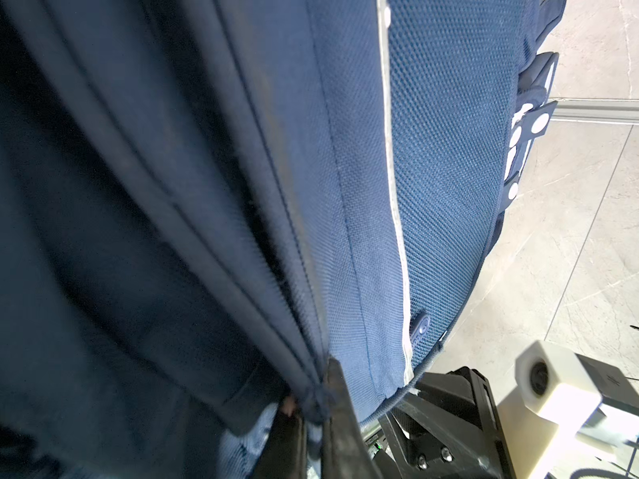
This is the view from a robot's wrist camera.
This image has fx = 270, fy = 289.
What's the range from the camera to pixel (600, 105)? Pixel (600, 105) sits about 593mm away.
Distance of pixel (600, 105) relative to pixel (594, 292)? It's about 385mm.
Estimate depth: pixel (452, 188). Looks like 132mm.
Note to self: check how much farther pixel (601, 104) is from the camera than pixel (366, 131). Close to 515mm.
Q: distance between pixel (601, 104) and pixel (548, 188)? Roughly 189mm.
Estimate the distance between the camera and pixel (447, 15). Roughly 83mm from the viewpoint.
Work out how far pixel (594, 292) is from the camera's viewpoint. Somewhere near 578mm.
What's the range from the camera to pixel (548, 188)? Roughly 648mm.
